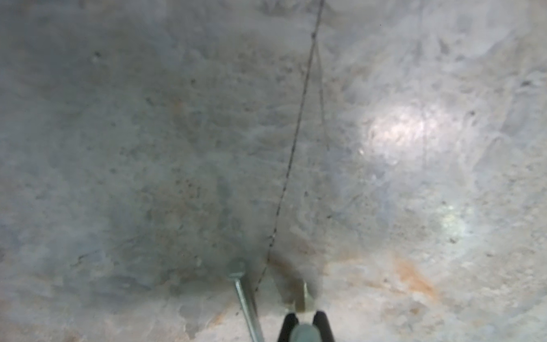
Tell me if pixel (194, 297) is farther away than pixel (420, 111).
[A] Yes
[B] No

A

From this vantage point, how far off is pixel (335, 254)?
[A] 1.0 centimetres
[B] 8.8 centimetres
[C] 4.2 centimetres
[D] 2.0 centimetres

B

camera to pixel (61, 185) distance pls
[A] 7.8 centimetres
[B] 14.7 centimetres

A

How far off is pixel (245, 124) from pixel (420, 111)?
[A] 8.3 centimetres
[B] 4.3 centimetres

B

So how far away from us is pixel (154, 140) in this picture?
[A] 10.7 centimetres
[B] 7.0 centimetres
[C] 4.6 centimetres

B

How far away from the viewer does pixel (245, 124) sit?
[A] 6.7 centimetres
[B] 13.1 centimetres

A

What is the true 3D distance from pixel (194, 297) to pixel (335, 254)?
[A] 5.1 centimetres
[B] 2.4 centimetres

A

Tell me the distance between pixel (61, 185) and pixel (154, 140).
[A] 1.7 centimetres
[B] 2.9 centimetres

B

